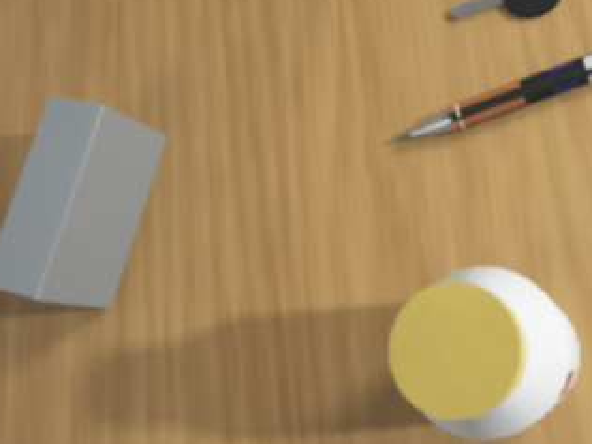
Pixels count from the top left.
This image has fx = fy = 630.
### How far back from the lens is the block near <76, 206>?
Roughly 0.286 m.

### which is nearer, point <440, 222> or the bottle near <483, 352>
The bottle near <483, 352>.

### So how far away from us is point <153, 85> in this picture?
Roughly 0.331 m.

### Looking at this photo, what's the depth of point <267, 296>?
Roughly 0.279 m.

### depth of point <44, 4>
Roughly 0.375 m.

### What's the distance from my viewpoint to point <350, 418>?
Roughly 0.251 m.

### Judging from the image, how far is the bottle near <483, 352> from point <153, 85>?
Roughly 0.244 m.

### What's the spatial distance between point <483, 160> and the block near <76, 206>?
Roughly 0.165 m.

